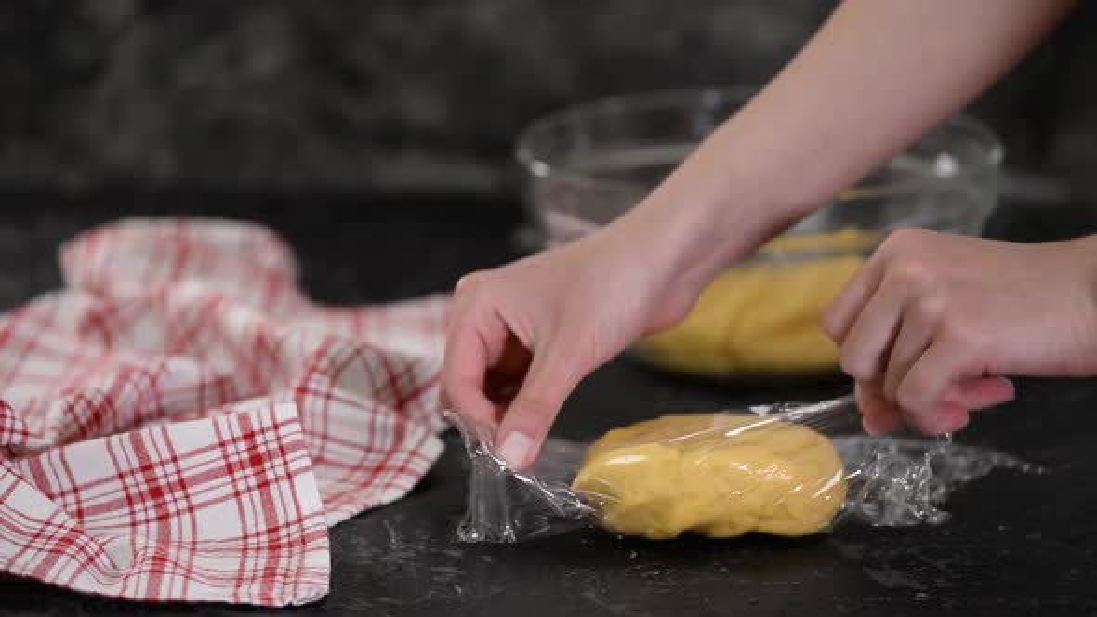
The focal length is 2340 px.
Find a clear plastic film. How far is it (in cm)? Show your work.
Pixel: (722, 476)
Opposite edges: (471, 493), (1029, 465)
Size in pixels = sqrt((1029 - 471)^2 + (493 - 465)^2) = 559 px
Real size ≈ 27.0 cm
Depth = focal length * real size / size in pixels = 2340 * 27.0 / 559 = 113.0 cm
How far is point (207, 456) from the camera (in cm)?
116.0
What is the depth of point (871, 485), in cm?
113.9
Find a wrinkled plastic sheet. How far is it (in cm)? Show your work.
Pixel: (869, 476)
Opposite edges: (473, 493), (1030, 465)
Size in pixels = sqrt((1030 - 473)^2 + (493 - 465)^2) = 558 px
Real size ≈ 27.4 cm
Depth = focal length * real size / size in pixels = 2340 * 27.4 / 558 = 114.9 cm
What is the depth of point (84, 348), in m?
1.41
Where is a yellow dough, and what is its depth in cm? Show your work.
Pixel: (713, 478)
Opposite edges: (575, 478), (845, 480)
Size in pixels = sqrt((845 - 575)^2 + (480 - 478)^2) = 270 px
Real size ≈ 12.9 cm
Depth = focal length * real size / size in pixels = 2340 * 12.9 / 270 = 111.8 cm
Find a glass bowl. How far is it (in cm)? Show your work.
Pixel: (789, 266)
Opposite edges: (525, 192), (978, 233)
Size in pixels = sqrt((978 - 525)^2 + (233 - 192)^2) = 455 px
Real size ≈ 26.4 cm
Depth = focal length * real size / size in pixels = 2340 * 26.4 / 455 = 135.8 cm
